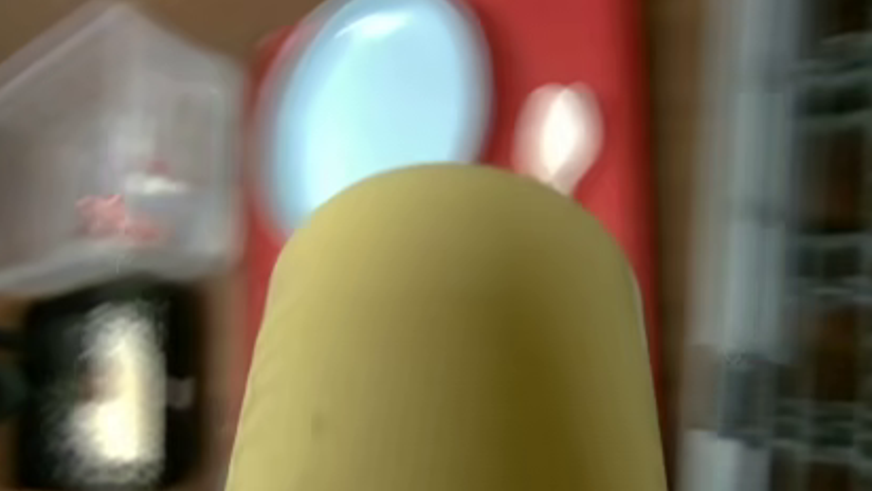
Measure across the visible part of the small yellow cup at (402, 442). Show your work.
True span ~ 6.0 cm
Edge pixels: (235, 442), (659, 442)
Span in pixels = 659 - 235 = 424 px
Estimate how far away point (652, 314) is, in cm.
34.6
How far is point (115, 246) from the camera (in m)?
0.483
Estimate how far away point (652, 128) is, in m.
0.355
